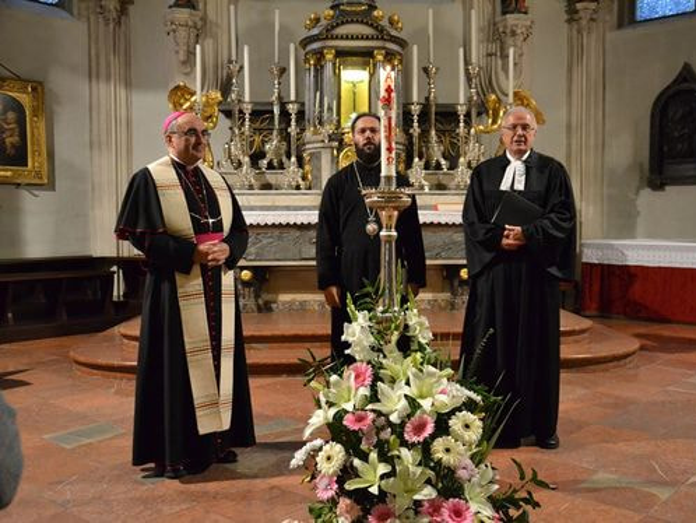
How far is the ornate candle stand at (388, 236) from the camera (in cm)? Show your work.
Edges: (381, 187), (397, 312)
Real size ≈ 34.4 cm
Size in the image = √((397 - 381)² + (312 - 187)²) = 126 px
Focal length ≈ 720 px
Depth = focal length · real size / size in the image = 720 · 34.4 / 126 = 196.6 cm
